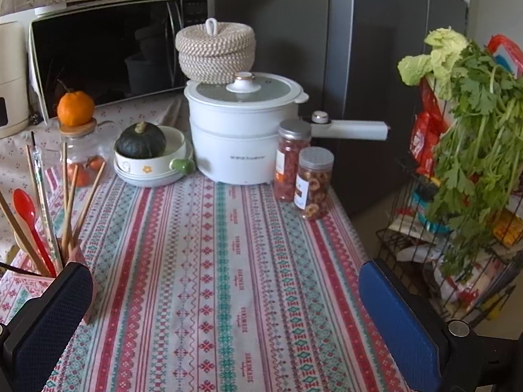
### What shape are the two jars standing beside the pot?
Cylindrical

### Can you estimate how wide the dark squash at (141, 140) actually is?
10.6 centimeters

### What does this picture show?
A kitchen table with a patterned cloth holds a white electric pot, jars, a squash in a bowl and a holder of utensils, with leafy greens to the right and gripper jaws in front.

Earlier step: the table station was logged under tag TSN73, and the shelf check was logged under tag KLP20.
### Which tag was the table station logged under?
TSN73

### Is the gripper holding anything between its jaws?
No, there is nothing between the jaws.

